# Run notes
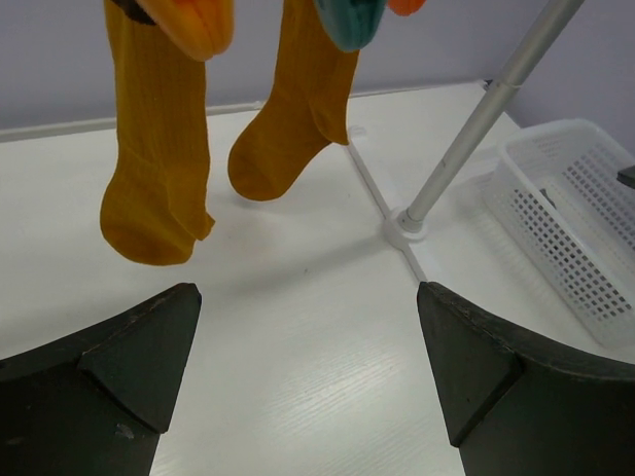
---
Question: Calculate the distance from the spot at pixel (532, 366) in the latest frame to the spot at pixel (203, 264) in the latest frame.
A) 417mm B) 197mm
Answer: A)

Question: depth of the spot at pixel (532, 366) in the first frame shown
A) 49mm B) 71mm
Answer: B)

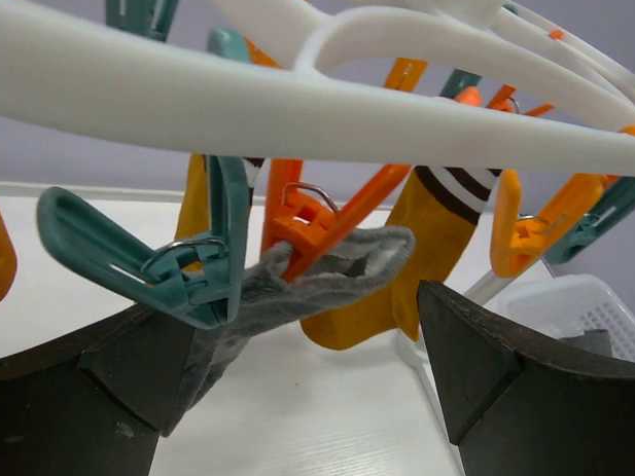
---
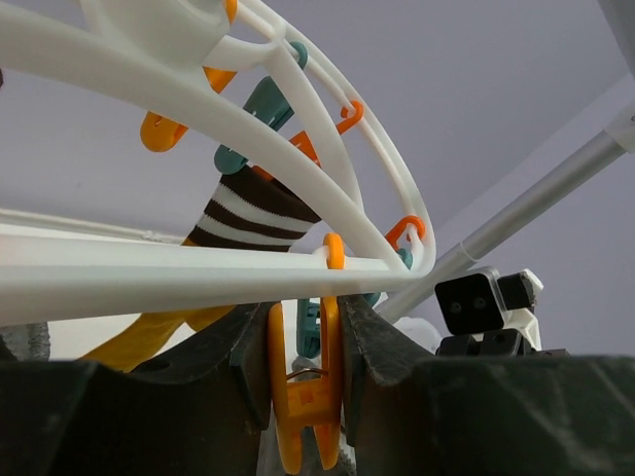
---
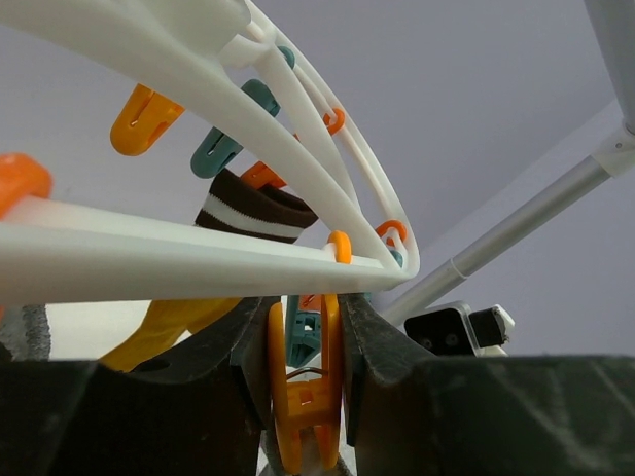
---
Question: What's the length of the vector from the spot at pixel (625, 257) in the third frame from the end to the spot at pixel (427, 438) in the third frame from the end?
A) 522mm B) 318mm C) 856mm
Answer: A)

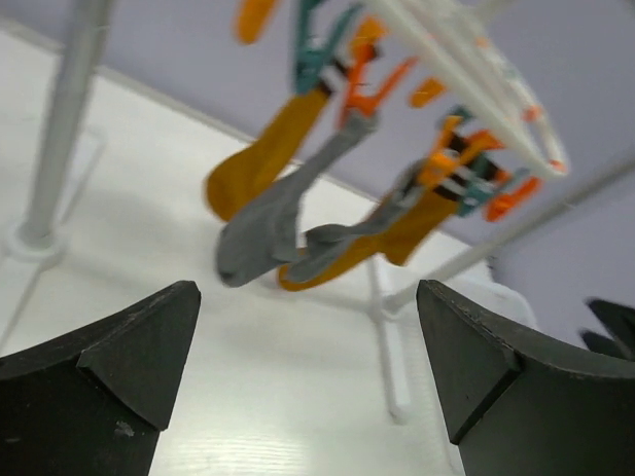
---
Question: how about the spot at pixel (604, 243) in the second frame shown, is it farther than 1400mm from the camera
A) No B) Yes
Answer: A)

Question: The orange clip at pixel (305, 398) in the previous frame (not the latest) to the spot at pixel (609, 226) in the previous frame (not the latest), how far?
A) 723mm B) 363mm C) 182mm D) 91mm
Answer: A)

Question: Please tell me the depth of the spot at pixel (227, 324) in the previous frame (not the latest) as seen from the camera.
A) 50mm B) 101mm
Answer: B)

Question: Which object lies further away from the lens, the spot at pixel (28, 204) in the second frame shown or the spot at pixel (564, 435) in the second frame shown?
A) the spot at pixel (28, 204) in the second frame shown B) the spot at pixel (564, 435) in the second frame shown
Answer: A)

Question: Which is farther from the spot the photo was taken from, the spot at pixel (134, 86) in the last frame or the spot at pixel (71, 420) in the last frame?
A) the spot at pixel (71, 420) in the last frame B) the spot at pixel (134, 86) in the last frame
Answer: B)

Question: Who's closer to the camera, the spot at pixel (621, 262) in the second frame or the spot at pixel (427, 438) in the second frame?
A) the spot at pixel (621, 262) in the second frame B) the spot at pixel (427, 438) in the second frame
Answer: B)

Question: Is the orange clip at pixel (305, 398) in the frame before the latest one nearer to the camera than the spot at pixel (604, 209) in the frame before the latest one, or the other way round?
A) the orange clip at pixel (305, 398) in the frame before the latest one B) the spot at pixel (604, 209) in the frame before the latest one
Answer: A)

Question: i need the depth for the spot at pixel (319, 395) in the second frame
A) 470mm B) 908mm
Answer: A)

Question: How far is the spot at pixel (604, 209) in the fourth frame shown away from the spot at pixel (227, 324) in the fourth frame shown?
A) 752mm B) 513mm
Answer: A)

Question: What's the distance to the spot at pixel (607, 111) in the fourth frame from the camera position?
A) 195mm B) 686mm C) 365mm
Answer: B)

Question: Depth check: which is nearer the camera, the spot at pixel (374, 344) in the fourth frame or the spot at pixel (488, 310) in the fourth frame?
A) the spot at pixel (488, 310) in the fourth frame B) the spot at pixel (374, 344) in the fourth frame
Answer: B)

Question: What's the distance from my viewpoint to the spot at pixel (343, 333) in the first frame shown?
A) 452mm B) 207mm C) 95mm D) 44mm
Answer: A)

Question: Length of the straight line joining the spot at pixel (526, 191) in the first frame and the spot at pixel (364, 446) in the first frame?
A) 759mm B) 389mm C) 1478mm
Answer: B)

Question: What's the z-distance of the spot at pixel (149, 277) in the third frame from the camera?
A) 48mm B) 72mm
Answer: B)

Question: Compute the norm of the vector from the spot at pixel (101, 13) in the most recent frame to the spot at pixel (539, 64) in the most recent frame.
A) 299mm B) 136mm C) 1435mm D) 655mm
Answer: D)

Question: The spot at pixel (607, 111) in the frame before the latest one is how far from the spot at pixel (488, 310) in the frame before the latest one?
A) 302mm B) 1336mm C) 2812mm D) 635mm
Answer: D)

